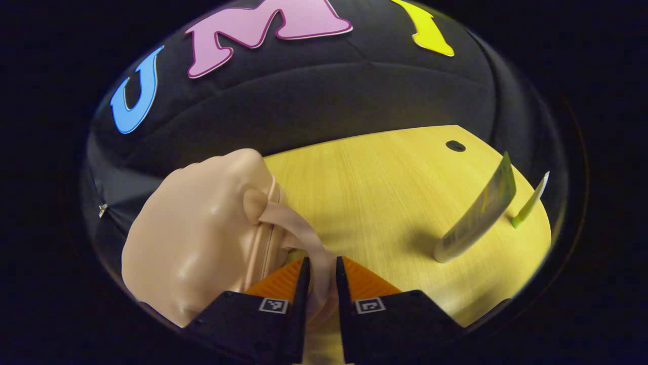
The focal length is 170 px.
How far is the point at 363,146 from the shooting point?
402mm

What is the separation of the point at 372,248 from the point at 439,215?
0.127 m

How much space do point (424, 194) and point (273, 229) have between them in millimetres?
252

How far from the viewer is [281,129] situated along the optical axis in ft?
1.242

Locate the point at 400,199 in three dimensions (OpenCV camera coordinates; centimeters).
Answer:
(13.3, 2.7, 25.7)

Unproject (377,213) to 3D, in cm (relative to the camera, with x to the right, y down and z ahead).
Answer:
(8.8, 5.1, 25.0)

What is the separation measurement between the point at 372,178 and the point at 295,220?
21.4 centimetres

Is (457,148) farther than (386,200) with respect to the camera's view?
Yes

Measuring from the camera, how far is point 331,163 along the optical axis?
1.227 feet

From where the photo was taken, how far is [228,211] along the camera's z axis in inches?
4.66

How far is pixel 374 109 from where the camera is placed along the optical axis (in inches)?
14.11

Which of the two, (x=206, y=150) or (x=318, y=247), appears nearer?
(x=318, y=247)

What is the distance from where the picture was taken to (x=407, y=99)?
32.9 centimetres

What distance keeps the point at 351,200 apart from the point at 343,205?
1.7 centimetres

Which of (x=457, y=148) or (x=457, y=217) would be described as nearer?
(x=457, y=217)

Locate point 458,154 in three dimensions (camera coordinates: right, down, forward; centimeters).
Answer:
(34.8, -9.1, 30.4)

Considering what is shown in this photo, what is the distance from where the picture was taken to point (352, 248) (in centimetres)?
21.4

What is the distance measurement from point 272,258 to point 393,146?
0.385m

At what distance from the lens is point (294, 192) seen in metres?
0.323

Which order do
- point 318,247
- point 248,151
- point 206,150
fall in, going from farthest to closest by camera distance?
point 206,150 > point 248,151 > point 318,247

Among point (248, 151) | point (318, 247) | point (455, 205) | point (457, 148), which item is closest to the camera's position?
point (318, 247)

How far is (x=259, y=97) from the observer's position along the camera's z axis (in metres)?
0.291

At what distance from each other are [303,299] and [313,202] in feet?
0.749
